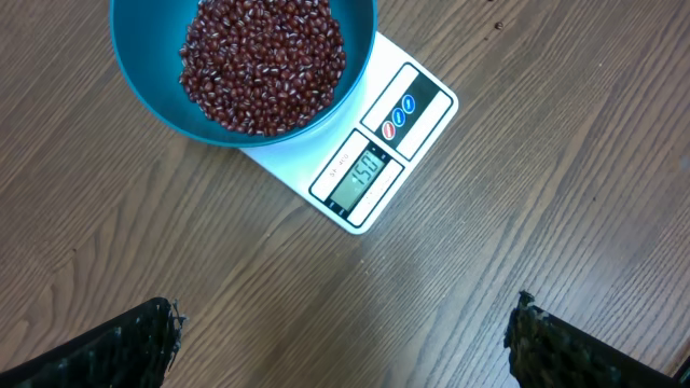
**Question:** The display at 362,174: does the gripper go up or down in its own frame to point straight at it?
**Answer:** down

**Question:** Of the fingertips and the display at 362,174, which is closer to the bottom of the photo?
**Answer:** the fingertips

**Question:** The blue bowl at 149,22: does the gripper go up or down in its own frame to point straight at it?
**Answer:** up

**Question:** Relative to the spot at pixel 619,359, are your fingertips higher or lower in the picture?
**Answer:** higher

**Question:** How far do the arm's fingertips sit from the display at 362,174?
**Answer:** 8.4 in

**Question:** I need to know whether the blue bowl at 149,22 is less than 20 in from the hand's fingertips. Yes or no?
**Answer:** yes

